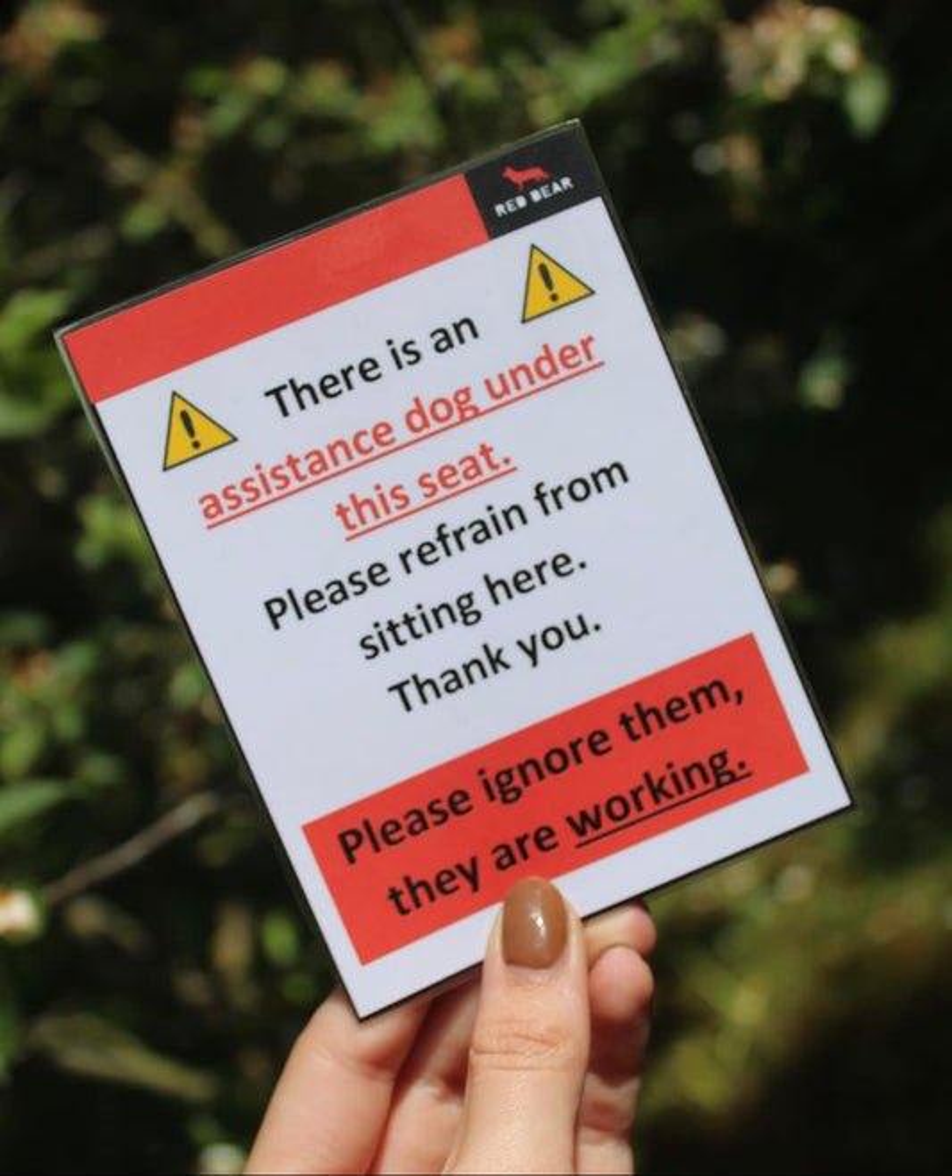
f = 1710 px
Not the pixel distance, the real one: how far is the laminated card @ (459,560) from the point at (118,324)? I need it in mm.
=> Straight line: 72 millimetres.
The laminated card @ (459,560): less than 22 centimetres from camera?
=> nope
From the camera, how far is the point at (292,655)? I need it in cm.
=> I'd say 30.1 centimetres.
